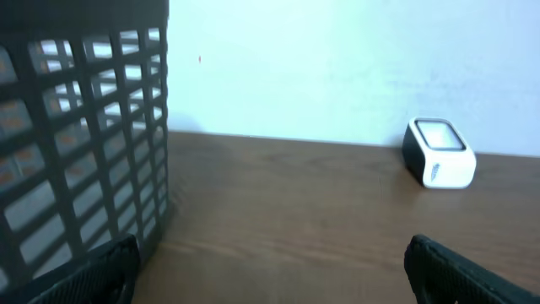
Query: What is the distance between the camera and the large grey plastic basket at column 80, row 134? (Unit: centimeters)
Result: 16.6 cm
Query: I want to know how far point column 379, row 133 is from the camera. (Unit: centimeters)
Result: 61.5 cm
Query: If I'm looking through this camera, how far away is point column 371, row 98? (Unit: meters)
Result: 0.580 m
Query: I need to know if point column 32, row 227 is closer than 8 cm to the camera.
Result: No
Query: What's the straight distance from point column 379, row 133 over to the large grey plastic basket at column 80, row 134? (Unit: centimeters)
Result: 57.4 cm
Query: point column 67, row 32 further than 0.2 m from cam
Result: No
